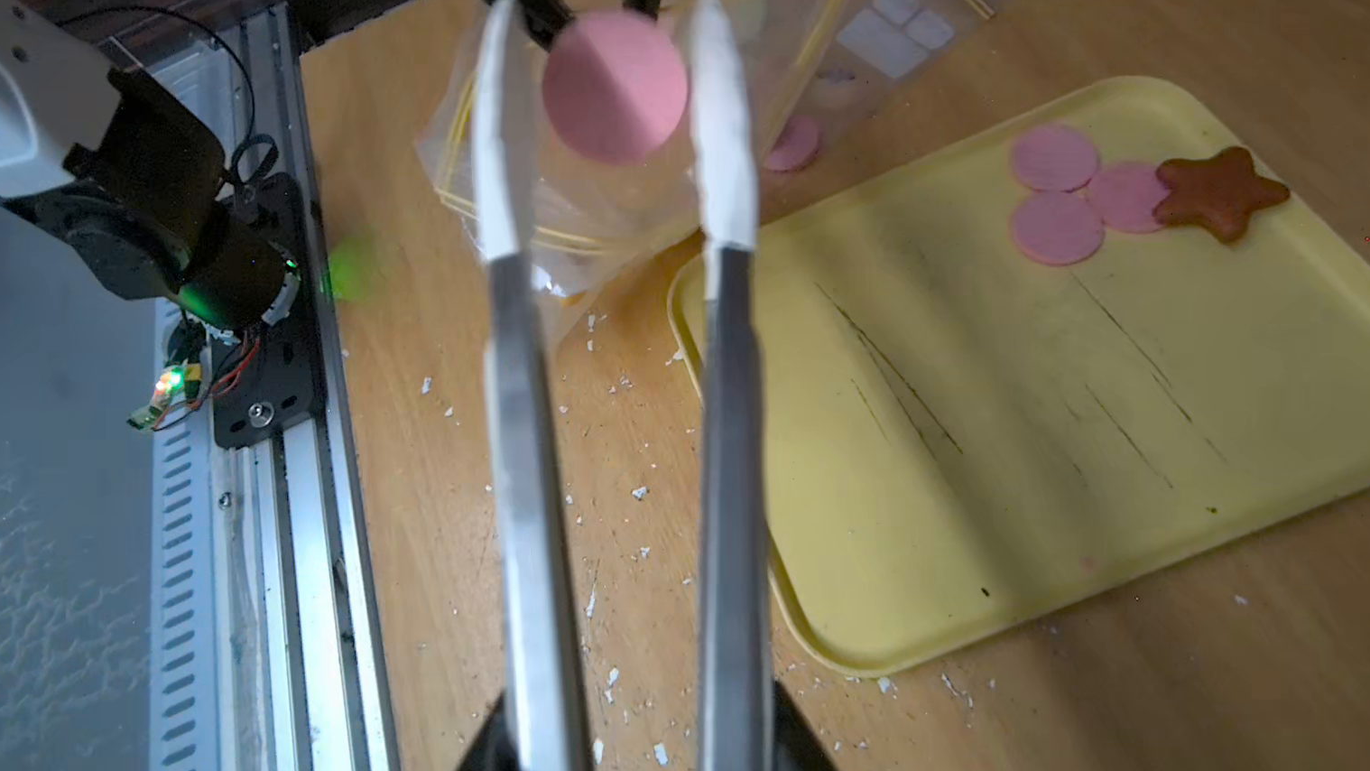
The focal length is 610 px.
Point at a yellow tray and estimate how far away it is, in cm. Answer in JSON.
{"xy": [1064, 491], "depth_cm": 27.7}
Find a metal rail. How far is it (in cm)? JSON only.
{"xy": [273, 584], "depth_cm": 34.1}
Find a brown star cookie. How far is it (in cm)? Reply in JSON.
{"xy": [1217, 194], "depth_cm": 30.6}
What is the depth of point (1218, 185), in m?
0.307
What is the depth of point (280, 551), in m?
0.350
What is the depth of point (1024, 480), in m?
0.282
